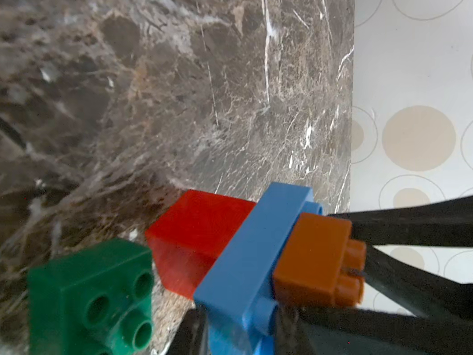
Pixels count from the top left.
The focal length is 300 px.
Input: To point directly at the blue brick at (249,256), which way does the arm need to shift in the wrist camera view, upward or downward?
a. up
b. down
Output: a
Input: Relative move from jaws to the dark green square brick at (86,303)?
a. right by 41 millimetres, up by 16 millimetres, back by 6 millimetres
b. left by 41 millimetres, up by 16 millimetres, back by 6 millimetres
Output: b
Input: Where is the blue brick at (249,256) left-right relative to the gripper fingers, and how far?
Output: Right by 4 millimetres.
